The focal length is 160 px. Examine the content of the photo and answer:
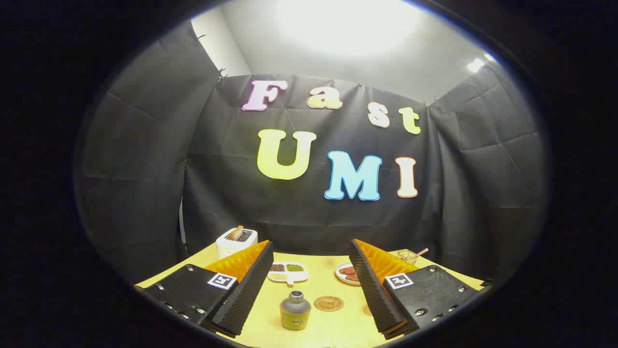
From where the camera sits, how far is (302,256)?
0.619 metres

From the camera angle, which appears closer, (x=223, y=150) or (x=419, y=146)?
(x=223, y=150)

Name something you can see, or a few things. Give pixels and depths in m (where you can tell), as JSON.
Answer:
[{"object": "round brown coaster", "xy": [329, 303]}, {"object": "small grey bottle", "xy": [295, 310]}, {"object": "wooden table", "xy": [318, 284], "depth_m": 0.406}, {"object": "wire basket", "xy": [409, 256]}, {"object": "white toaster", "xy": [234, 245], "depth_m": 0.427}]

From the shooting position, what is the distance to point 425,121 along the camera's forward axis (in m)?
1.002

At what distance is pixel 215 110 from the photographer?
31.70 inches

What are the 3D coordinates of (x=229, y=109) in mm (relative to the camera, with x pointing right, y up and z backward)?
(-542, 520, -817)

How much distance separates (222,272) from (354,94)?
1214 mm

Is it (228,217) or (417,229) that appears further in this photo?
(417,229)

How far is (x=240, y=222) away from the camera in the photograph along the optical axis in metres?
0.737

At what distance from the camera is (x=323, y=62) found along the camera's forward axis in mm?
982

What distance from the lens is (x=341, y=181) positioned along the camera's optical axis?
81.9 centimetres

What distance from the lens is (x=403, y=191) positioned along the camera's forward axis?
0.868 metres

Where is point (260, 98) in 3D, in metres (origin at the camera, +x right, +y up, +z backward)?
(-0.339, 0.602, -0.857)

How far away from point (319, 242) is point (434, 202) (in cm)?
85.9

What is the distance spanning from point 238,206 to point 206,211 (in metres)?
0.211

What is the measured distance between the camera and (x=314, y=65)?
3.176 feet

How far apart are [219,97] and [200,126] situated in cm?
28.4

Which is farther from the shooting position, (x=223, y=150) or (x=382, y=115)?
(x=382, y=115)
